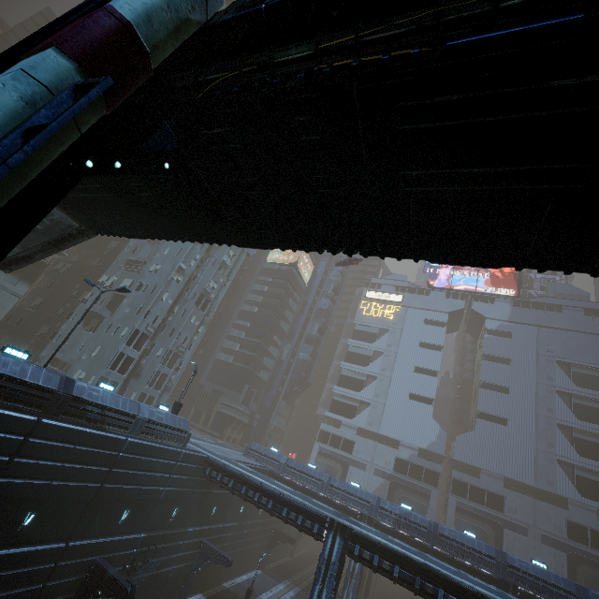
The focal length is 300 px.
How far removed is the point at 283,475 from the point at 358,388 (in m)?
32.7

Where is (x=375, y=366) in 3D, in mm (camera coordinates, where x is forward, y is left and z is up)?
(68188, -17367, -15236)

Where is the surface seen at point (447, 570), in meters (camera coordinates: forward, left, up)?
(19.75, -9.78, -17.87)

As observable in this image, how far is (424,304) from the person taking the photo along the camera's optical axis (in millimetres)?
72562

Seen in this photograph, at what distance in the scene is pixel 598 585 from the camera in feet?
137

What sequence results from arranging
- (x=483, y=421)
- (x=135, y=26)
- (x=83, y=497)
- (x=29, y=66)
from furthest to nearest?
(x=483, y=421), (x=83, y=497), (x=135, y=26), (x=29, y=66)

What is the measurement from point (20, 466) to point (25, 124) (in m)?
19.1

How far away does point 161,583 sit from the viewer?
25109 millimetres

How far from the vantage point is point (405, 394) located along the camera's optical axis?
6303cm

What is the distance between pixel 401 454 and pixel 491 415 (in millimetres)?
18618

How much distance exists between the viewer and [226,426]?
54844 millimetres

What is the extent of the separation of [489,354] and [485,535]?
104 feet

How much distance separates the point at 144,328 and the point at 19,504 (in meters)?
22.1

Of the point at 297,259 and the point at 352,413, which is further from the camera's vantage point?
the point at 297,259

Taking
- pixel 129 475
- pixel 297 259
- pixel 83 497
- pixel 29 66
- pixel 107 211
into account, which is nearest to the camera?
pixel 29 66

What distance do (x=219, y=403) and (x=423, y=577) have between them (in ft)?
141

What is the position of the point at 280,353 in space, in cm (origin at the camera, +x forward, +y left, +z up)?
(6844, 438, -1230)

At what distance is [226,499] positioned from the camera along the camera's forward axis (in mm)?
31391

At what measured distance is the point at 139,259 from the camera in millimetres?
41438

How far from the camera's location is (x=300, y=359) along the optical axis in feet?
228

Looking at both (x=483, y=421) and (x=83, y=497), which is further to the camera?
(x=483, y=421)

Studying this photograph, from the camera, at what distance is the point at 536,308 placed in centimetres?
6600

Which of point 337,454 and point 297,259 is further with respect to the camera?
point 297,259
